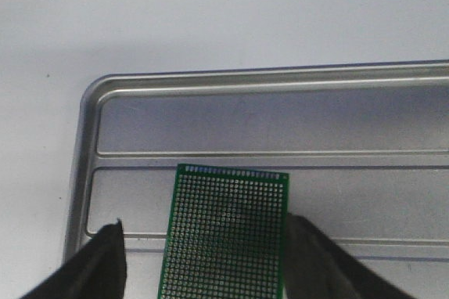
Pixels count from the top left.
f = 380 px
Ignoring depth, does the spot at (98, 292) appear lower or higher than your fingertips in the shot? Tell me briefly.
The spot at (98, 292) is lower in the shot.
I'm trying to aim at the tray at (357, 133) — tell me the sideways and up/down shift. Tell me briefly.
Roughly 82 millimetres right and 4 millimetres up.
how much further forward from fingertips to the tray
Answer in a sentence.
It's 97 millimetres.
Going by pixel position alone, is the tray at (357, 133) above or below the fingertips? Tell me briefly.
The tray at (357, 133) appears above the fingertips in the photo.
